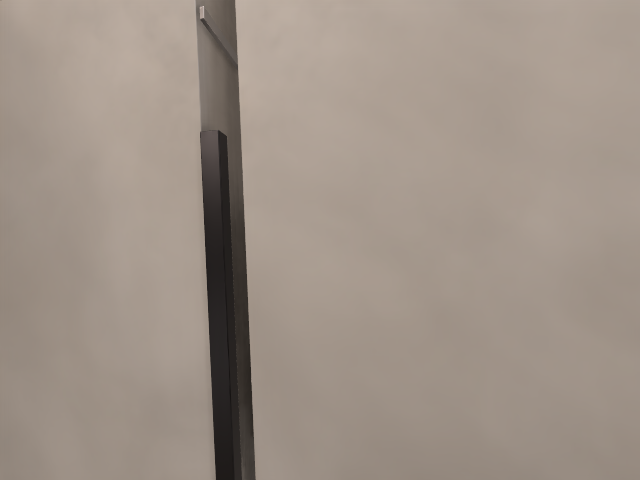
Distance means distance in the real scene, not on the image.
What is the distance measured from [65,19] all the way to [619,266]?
0.846 metres

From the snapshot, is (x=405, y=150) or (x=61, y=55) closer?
(x=405, y=150)

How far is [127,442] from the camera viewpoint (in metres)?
0.408

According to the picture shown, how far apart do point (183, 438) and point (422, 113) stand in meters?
0.577

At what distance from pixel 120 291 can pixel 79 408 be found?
0.687 ft

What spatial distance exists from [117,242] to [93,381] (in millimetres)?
228

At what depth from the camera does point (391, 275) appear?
0.342 meters

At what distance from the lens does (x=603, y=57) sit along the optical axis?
0.300 meters

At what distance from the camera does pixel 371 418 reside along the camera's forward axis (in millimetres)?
350

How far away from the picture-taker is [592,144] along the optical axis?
0.304 meters

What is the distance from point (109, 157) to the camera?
1.315 feet

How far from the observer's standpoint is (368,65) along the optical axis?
1.114 feet

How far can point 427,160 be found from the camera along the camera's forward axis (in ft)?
1.087

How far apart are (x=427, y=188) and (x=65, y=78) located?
1.896 feet

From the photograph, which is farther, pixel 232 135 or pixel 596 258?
pixel 232 135

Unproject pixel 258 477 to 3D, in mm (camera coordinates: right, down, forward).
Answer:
(-89, 345, 376)

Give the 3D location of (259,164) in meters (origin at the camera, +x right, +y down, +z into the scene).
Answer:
(-0.085, -0.106, 0.365)

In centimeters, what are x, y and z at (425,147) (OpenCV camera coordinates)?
(13.5, -11.8, 33.1)

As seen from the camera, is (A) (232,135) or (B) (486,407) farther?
(A) (232,135)

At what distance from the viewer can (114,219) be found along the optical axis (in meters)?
0.402

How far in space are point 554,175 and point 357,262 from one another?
0.845 feet
